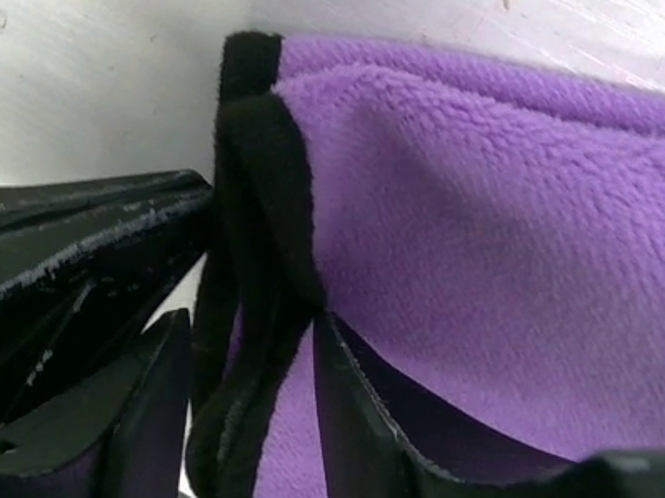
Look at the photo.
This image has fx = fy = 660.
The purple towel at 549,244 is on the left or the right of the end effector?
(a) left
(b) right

b

